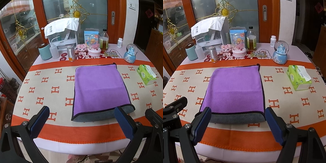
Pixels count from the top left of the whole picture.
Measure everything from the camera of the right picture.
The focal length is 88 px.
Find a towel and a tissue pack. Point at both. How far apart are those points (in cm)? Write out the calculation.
Towel: pixel (235, 92), depth ≈ 41.1 cm
Tissue pack: pixel (300, 78), depth ≈ 35.0 cm
Offset across the image ≈ 32.5 cm
Depth offset = 41.1 − 35.0 = 6.1 cm
Distance = √(offset across the image² + depth offset²) = √(32.5² + 6.1²) = 33.1 cm
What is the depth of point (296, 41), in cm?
242.5
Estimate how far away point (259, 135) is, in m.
0.276
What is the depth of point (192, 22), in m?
0.610
